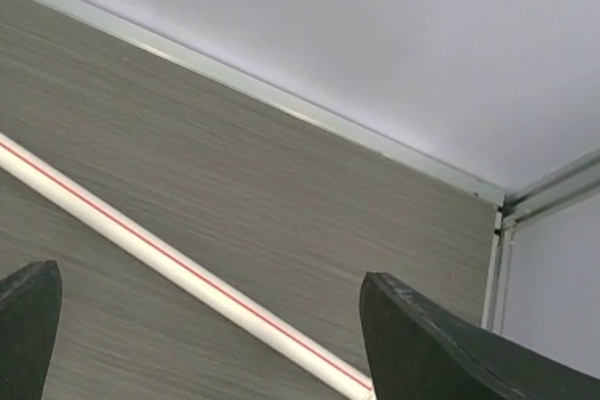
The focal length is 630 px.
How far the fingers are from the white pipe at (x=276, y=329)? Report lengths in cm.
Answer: 41.5 centimetres.
